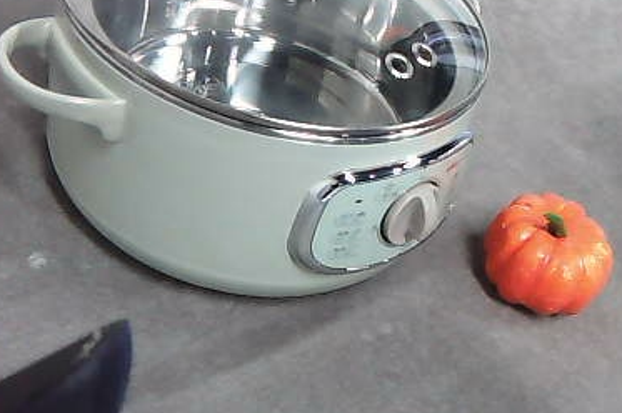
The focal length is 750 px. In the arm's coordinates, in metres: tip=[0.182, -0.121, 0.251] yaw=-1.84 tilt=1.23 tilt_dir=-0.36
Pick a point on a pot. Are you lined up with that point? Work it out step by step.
Pot: at (202, 180)
Going straight down, the gripper lands: below the image
Offset right in the image ≈ -0.054 m
Offset up in the image ≈ 0.193 m
Image right, in the arm's axes = (cos(yaw), sin(yaw)) = (cos(-1.84), sin(-1.84)) = (-0.266, -0.964)
Image up, in the arm's axes = (-sin(yaw), cos(yaw)) = (0.964, -0.266)
Move = offset right × image right + offset up × image up = -0.054 × (-0.266, -0.964) + 0.193 × (0.964, -0.266) = (0.200, 0.001) m
Target = tip + move = (0.182, -0.121) + (0.200, 0.001) = (0.382, -0.120) m
Length of the move = √(0.200² + 0.001²) = 0.200 m
Lined up (within 0.02 m)? 0.200 ≥ 0.02, so no
